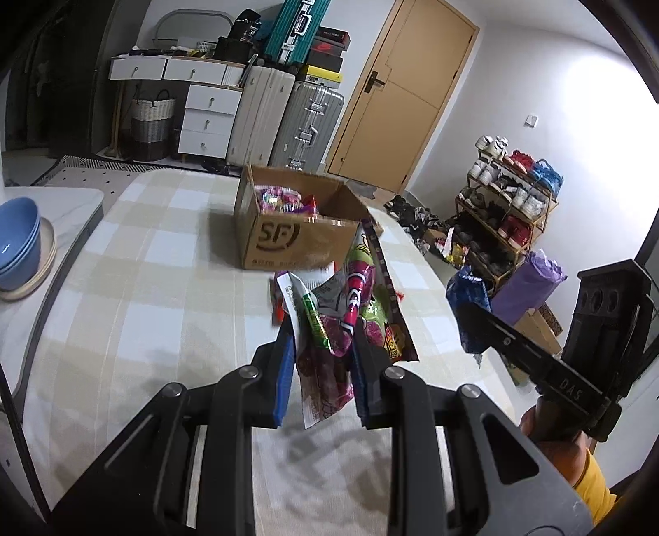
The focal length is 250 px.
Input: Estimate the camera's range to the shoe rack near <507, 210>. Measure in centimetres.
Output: 169.8 centimetres.
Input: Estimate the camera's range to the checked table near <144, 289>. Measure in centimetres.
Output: 33.2 centimetres.
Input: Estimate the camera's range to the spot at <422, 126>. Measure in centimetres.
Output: 266.8 centimetres.
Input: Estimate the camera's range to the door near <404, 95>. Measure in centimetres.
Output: 237.8 centimetres.
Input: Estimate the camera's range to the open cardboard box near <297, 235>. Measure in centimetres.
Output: 44.0 centimetres.
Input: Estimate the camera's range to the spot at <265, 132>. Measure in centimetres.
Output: 188.7 centimetres.
